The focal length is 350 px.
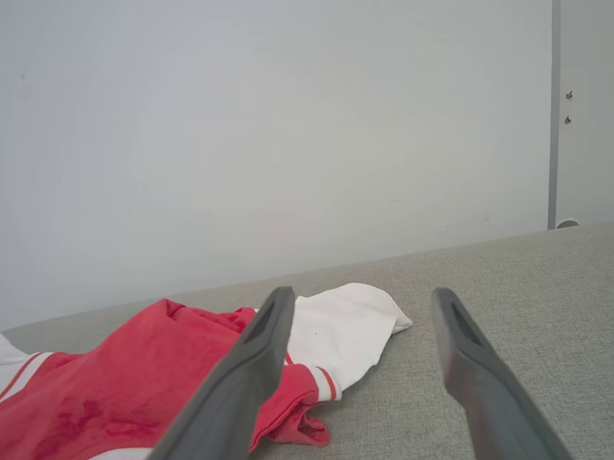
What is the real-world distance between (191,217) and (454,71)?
18.99 inches

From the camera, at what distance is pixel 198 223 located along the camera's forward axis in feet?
2.110

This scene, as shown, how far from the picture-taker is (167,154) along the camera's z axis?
0.598m

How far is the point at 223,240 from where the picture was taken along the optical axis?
64.9 centimetres

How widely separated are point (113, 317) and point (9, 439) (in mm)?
264

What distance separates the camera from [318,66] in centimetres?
49.7

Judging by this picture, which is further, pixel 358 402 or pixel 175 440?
pixel 358 402

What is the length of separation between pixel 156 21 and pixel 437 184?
46.7cm

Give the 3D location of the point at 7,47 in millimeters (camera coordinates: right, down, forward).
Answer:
(-443, -272, 566)

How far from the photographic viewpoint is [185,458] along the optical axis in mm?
63

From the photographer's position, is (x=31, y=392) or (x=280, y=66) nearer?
(x=31, y=392)

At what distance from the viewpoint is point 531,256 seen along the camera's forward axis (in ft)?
1.082

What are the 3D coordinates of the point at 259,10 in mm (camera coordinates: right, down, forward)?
(-62, -295, 483)

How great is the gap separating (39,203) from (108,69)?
11.54 inches

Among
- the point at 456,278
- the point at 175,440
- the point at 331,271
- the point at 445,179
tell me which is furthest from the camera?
the point at 445,179

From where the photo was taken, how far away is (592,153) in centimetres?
50.8

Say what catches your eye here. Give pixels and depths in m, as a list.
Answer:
- garment [85, 405]: 0.230 m

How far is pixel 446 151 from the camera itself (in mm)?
514
